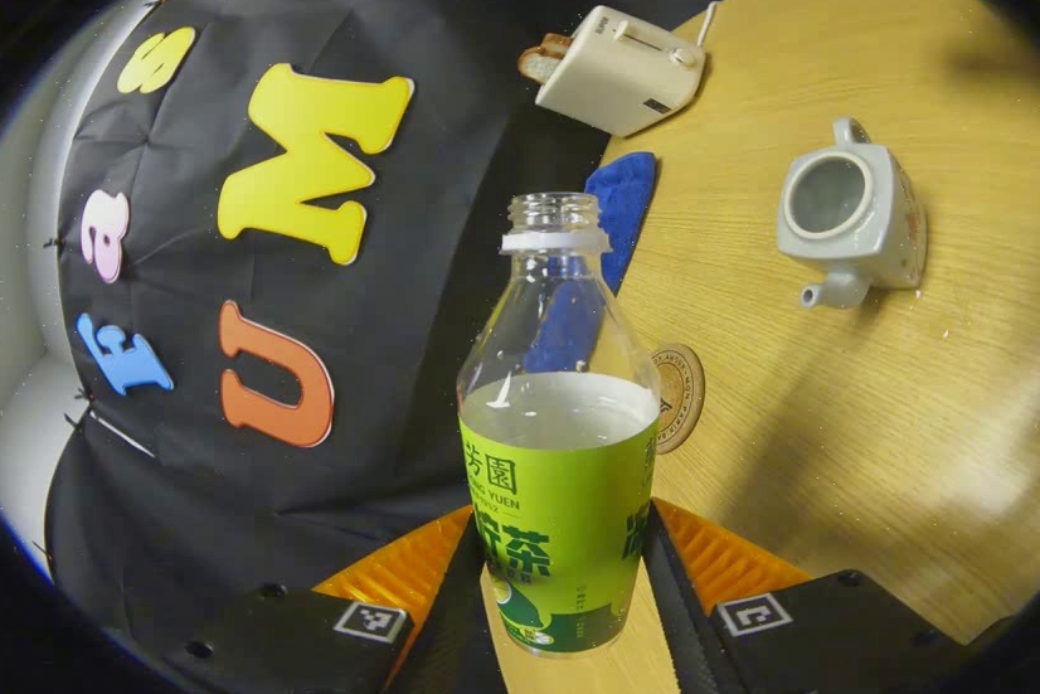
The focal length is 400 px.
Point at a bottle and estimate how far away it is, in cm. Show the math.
Location: (559, 389)
Edges: (460, 425), (655, 425)
Apparent span = 655 - 460 = 195 px
Real span: about 5.0 cm
Distance from the camera = focal length * real span / apparent span = 400 * 5.0 / 195 = 10.3 cm
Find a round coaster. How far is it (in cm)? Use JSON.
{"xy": [676, 362], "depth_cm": 29.3}
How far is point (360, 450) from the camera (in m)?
0.674
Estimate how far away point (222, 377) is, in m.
0.585
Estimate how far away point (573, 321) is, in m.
0.098
